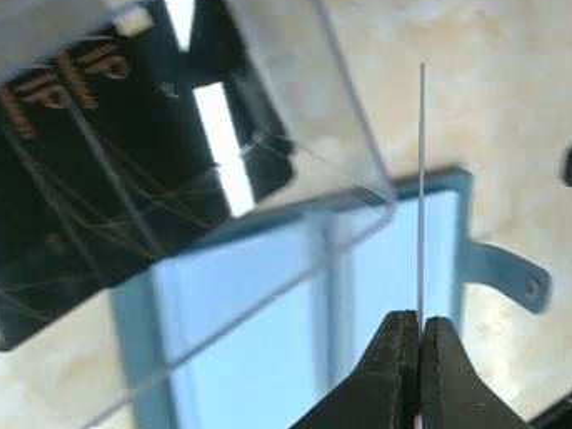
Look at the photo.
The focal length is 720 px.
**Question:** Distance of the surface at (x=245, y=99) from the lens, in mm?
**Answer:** About 260 mm

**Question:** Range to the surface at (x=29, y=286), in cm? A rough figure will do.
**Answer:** About 25 cm

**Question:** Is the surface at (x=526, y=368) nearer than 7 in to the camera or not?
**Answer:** No

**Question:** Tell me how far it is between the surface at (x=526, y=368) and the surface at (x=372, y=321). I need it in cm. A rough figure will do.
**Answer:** About 13 cm

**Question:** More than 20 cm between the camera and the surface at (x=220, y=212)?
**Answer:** Yes

